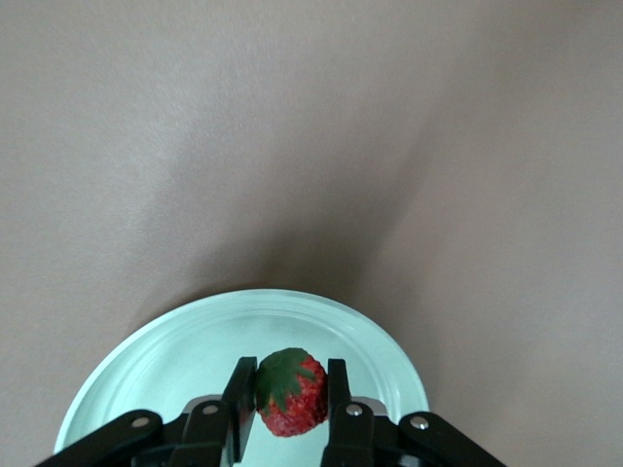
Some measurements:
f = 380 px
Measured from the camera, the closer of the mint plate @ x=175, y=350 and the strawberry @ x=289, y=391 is the strawberry.
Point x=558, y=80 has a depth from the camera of 22.7cm.
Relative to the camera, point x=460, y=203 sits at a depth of 22.7cm.
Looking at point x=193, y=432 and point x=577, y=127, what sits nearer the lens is point x=193, y=432.
